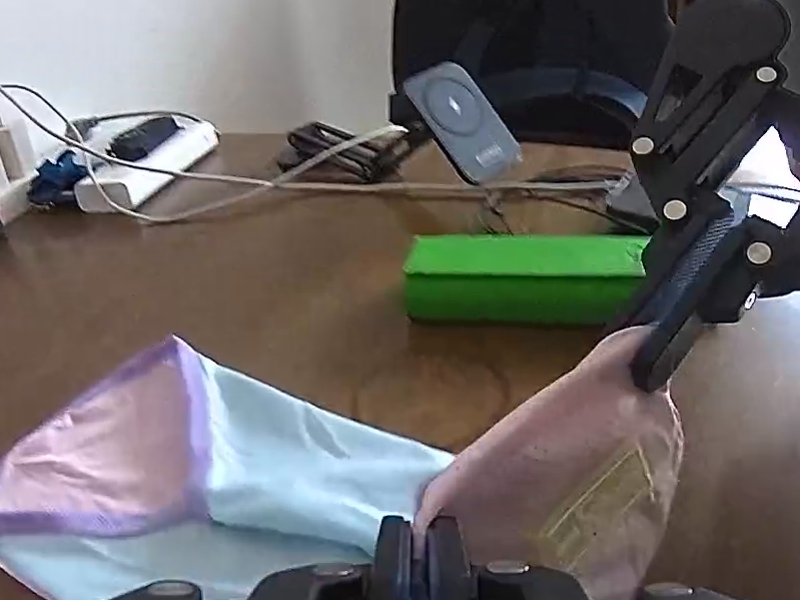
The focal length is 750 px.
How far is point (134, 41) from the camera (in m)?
0.818
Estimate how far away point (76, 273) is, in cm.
52.0
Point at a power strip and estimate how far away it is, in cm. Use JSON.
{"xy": [129, 186], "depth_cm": 59.4}
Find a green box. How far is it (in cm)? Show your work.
Position in the image: (458, 276)
Opposite edges: (526, 235), (526, 323)
Apparent span = 323 − 235 = 88 px
Real span ≈ 4.8 cm
Distance = focal length × real span ÷ apparent span = 750 × 4.8 ÷ 88 = 40.9 cm
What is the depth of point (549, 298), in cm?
38.2
